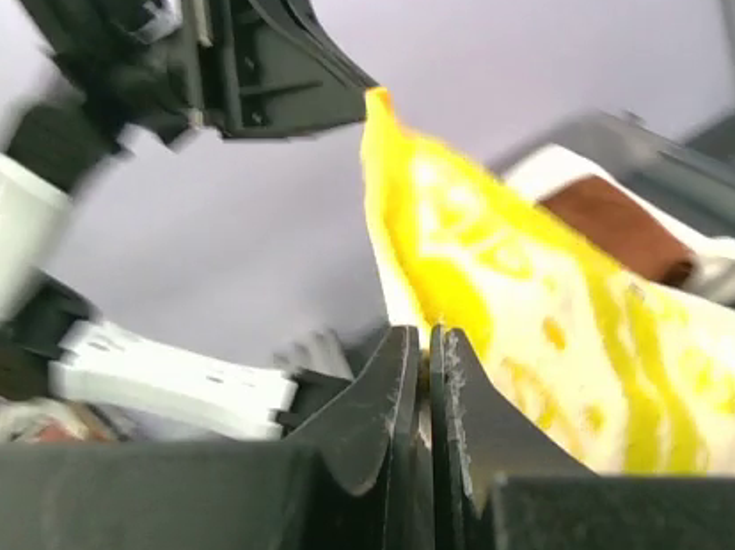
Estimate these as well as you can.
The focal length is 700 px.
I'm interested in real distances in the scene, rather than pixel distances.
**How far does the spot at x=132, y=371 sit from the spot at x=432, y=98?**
50.2cm.

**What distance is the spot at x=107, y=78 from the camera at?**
43.1cm.

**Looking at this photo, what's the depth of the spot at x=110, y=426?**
79.0cm.

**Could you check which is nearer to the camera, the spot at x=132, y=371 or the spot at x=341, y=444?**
The spot at x=341, y=444.

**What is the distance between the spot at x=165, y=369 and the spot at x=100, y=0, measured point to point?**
33.3cm.

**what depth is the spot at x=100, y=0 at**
40.9cm.

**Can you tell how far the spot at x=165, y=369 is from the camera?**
63.8cm.

